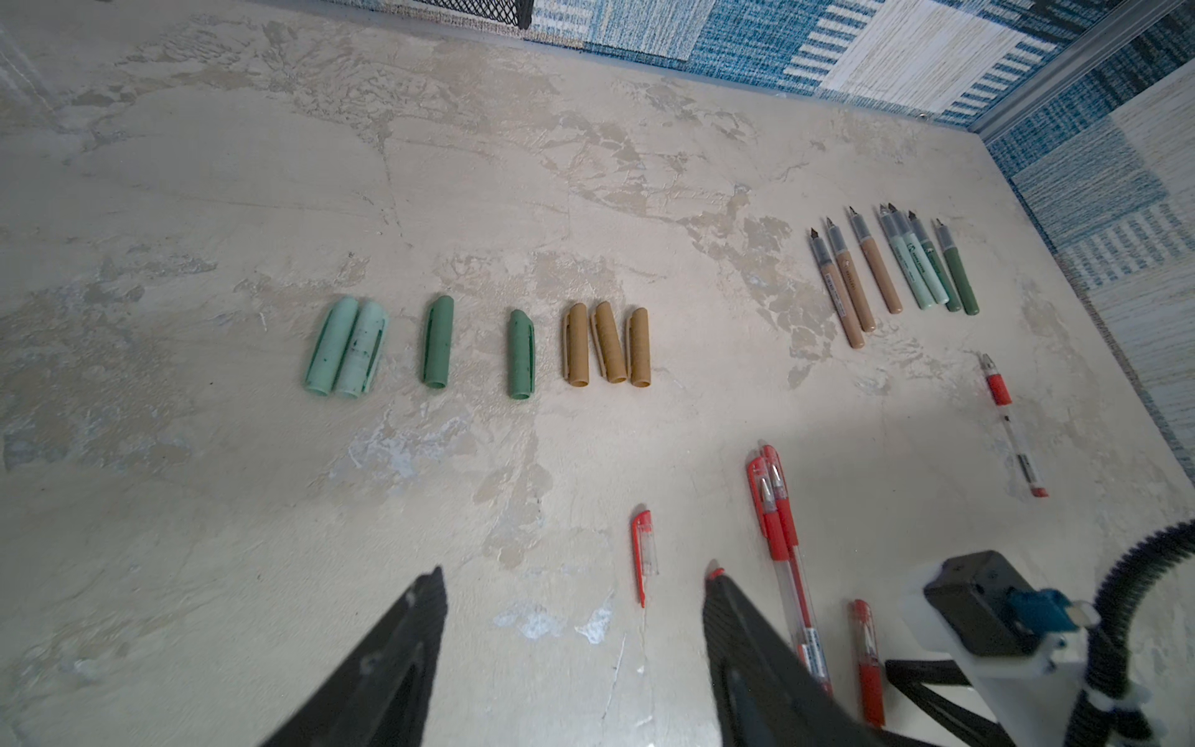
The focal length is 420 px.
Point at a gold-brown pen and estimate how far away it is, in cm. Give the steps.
Pixel: (869, 247)
Edge pixels: (851, 207), (898, 312)
Size in pixels = √((898 − 851)² + (312 − 207)²) = 115 px
Real size ≈ 12.4 cm
Depth = focal length × real size / size in pixels = 420 × 12.4 / 115 = 45.3 cm
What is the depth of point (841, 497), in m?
0.330
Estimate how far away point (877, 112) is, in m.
0.586
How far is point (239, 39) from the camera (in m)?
0.319
